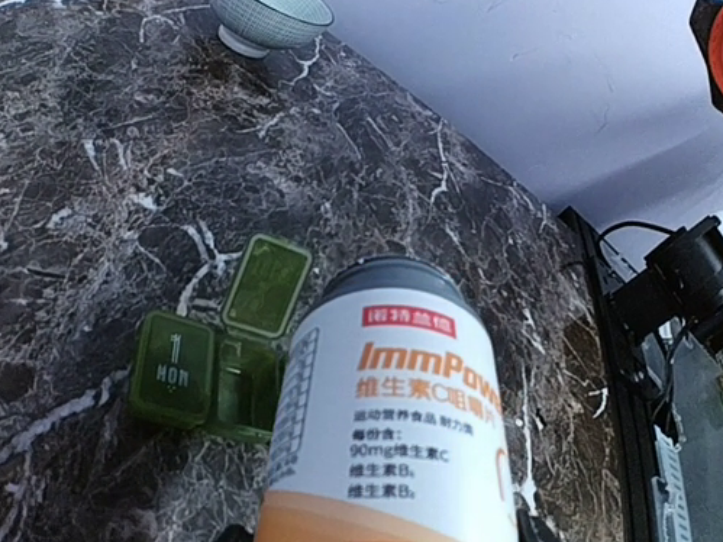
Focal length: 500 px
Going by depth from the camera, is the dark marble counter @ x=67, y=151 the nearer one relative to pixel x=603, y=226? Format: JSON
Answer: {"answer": true}
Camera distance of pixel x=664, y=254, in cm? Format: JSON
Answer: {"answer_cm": 43.0}
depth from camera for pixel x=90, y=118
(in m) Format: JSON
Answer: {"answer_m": 0.239}
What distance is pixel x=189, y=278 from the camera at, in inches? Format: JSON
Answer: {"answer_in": 8.7}
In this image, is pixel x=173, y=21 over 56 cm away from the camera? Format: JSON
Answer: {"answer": false}
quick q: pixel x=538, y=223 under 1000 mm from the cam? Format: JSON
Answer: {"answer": true}
